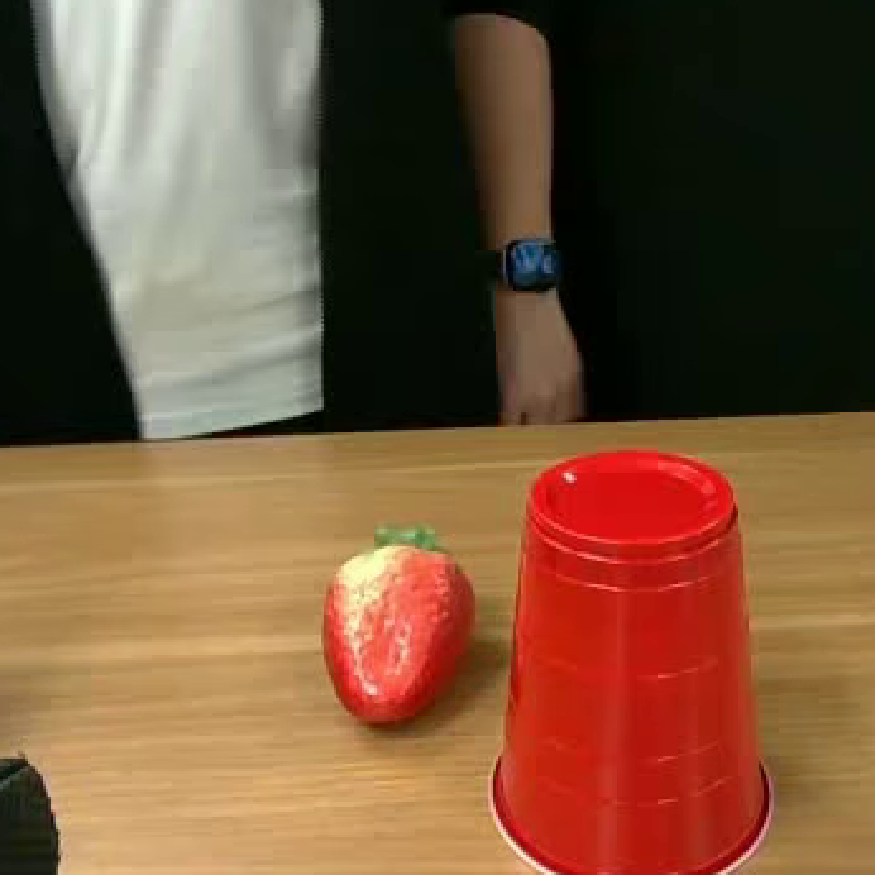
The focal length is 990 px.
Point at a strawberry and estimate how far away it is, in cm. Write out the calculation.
Position in the image: (398, 628)
Opposite edges: (324, 628), (474, 628)
Size in the image = 474 − 324 = 150 px
Physical size ≈ 5.9 cm
Depth = focal length × physical size / size in the image = 990 × 5.9 / 150 = 38.9 cm
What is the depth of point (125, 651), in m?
0.434
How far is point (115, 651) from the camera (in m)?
0.434
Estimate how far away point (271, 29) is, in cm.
59.4
